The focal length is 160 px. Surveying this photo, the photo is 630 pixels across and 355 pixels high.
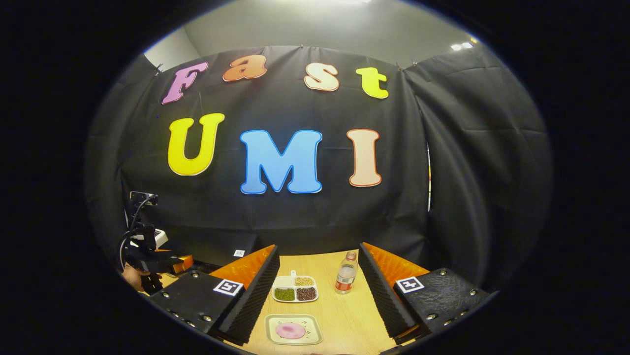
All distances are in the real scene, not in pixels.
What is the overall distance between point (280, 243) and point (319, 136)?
56.4 cm

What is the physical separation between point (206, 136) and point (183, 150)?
14.1cm

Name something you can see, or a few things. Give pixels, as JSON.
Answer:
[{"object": "table", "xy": [344, 315]}]

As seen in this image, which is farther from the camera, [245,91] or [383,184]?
[383,184]

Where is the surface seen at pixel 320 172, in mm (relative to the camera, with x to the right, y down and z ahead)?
(21, -39, 656)

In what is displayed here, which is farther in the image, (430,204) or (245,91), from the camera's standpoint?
(430,204)

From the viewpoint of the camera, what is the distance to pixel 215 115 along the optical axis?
53.5cm

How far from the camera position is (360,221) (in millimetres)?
711

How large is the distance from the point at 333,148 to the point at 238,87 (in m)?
0.564

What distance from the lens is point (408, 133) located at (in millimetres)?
687

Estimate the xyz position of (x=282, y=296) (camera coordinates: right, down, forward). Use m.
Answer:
(-0.110, 0.429, 0.374)

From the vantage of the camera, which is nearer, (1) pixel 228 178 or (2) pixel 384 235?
(1) pixel 228 178

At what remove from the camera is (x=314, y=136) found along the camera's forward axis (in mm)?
635

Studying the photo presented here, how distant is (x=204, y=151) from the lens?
542 mm

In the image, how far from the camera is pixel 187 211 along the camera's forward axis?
1.785ft

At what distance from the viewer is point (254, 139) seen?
23.23 inches

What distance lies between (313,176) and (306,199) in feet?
0.374

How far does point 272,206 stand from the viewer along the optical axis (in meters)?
0.636
